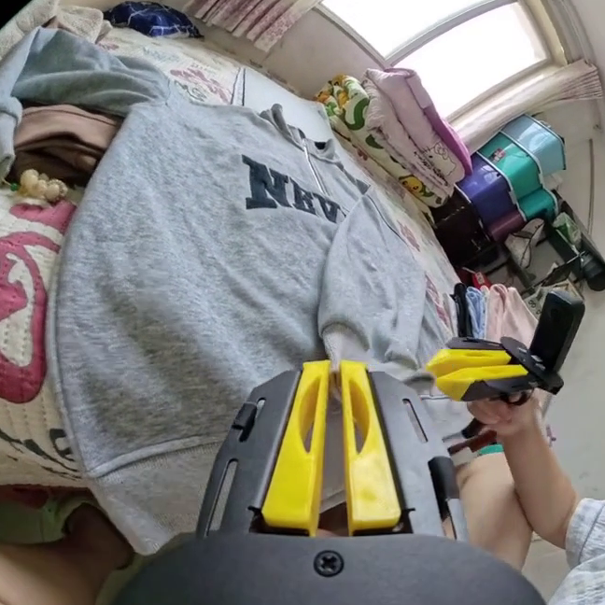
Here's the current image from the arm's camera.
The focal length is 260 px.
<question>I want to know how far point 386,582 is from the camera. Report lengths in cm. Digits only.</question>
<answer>3.0</answer>
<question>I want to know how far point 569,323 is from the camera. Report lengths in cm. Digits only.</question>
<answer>16.1</answer>
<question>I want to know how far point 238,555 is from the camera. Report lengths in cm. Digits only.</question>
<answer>3.8</answer>
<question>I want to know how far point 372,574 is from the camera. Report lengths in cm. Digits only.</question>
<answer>3.2</answer>
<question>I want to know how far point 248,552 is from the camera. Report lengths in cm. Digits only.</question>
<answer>3.9</answer>
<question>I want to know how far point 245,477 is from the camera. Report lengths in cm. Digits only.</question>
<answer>6.3</answer>
